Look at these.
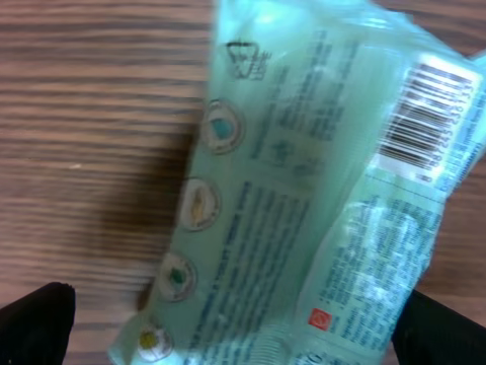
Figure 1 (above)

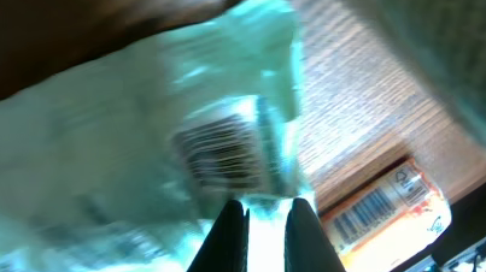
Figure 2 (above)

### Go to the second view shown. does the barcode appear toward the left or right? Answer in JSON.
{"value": "right"}

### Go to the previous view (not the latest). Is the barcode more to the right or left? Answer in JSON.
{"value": "right"}

